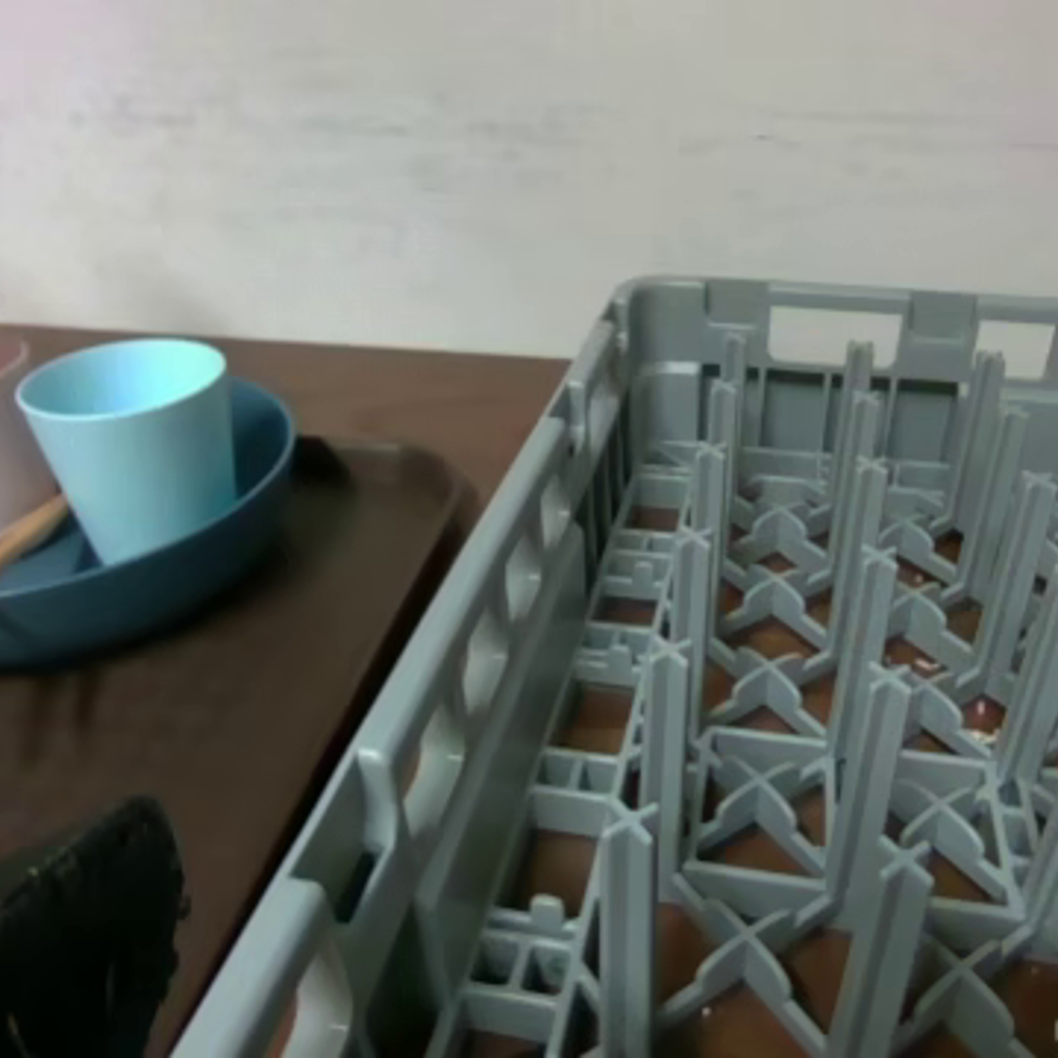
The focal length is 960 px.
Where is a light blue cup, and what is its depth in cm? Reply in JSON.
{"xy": [119, 383], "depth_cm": 39.9}
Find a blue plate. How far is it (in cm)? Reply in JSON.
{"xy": [66, 603], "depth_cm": 33.3}
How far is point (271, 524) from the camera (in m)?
0.40
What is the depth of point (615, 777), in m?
0.30
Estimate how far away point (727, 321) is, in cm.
46.5
